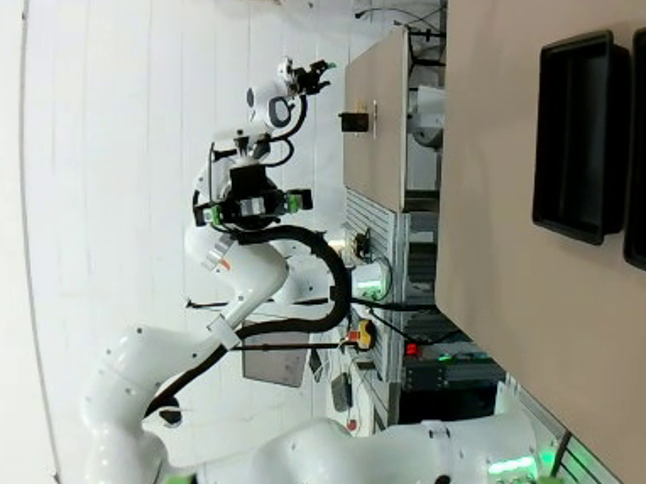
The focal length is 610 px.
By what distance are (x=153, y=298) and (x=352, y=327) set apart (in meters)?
1.655

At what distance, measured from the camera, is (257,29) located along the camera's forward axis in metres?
3.390

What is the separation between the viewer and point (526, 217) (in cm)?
69.3

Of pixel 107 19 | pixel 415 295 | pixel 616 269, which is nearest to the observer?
pixel 616 269

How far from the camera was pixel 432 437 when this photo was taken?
2.963ft

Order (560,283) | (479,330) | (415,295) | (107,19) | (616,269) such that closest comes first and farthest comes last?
1. (616,269)
2. (560,283)
3. (479,330)
4. (415,295)
5. (107,19)

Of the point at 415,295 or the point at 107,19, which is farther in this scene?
the point at 107,19

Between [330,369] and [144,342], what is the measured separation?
2.033m

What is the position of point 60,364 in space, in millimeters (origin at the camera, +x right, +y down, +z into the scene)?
(-1657, 727, 3492)

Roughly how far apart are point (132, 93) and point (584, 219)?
321.3cm

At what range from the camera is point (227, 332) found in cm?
92.6

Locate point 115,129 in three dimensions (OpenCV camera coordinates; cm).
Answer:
(-120.2, -67.3, 335.6)

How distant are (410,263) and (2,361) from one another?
2756 mm

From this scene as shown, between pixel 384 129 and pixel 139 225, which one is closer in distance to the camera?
pixel 384 129

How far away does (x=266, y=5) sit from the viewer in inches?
132.91

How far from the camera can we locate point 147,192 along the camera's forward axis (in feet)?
11.260

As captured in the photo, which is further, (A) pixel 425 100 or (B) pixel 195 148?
(B) pixel 195 148

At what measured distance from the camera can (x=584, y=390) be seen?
1.801ft

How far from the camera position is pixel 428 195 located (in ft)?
8.804

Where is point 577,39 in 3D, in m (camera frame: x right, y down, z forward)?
(0.234, -0.196, 0.515)

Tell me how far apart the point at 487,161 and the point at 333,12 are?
2911 millimetres

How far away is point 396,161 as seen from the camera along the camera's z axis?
1930 mm

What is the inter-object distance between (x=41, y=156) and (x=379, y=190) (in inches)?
87.42
